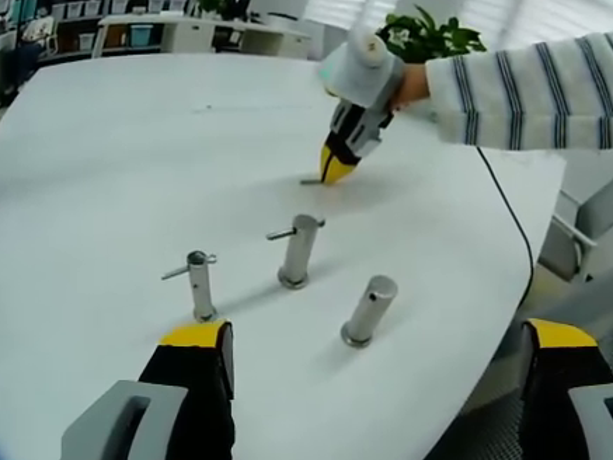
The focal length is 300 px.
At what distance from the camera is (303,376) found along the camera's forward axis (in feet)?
0.636

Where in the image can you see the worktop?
(115, 133)

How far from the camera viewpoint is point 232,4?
2.763 metres

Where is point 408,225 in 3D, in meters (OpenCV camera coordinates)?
(0.130, -0.005, 0.363)

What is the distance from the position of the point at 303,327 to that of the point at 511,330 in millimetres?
229

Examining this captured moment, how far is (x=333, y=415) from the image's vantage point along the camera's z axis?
0.173 meters

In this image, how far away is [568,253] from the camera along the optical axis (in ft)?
3.100

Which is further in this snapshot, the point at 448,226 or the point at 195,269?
the point at 448,226

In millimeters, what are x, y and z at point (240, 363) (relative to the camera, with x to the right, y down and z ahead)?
(-50, 94, 192)

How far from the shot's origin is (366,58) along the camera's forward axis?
226 mm

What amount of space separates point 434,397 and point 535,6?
276.2 cm

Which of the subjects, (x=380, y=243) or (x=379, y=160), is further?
(x=379, y=160)

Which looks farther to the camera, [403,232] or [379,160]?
[379,160]

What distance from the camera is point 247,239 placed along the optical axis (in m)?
0.288

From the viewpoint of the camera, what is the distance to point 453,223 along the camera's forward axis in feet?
1.281

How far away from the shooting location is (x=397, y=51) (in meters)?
0.766

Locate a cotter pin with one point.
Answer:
(284, 233)

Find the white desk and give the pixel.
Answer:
(86,133)

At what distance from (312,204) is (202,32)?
275.4 centimetres

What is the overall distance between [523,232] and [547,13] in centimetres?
237.5
